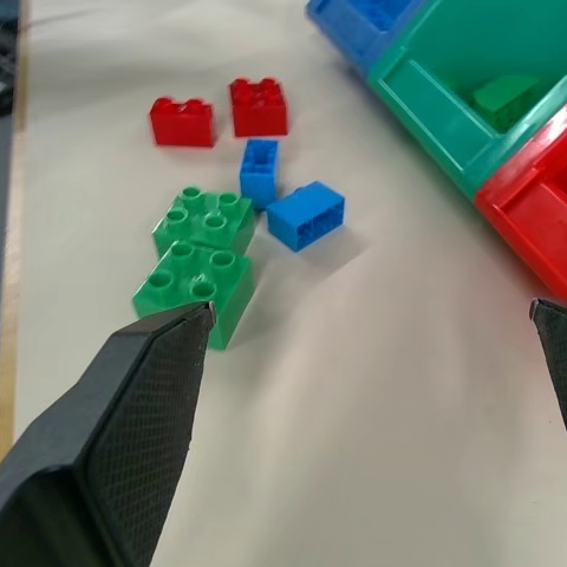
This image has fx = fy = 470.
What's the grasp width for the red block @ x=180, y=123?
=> 0.9 in, roughly.
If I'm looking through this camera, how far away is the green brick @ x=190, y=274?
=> 6.8 in.
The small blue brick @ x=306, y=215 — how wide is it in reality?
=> The small blue brick @ x=306, y=215: about 0.9 in.
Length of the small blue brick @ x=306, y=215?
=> around 1.5 in
